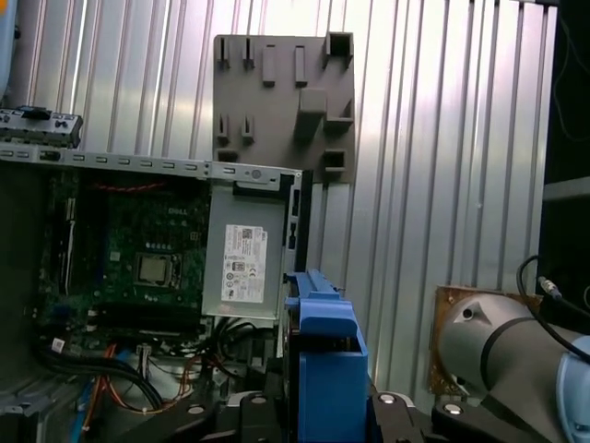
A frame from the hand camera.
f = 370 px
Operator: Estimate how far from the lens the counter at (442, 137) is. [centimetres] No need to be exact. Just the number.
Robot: 55
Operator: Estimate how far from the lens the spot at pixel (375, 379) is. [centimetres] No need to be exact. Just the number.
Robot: 53
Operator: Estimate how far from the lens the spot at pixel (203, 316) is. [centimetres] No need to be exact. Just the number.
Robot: 49
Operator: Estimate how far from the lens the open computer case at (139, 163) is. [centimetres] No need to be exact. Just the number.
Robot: 36
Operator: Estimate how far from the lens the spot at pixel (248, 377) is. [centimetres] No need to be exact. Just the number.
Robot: 49
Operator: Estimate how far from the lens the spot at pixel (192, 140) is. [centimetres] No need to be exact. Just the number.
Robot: 53
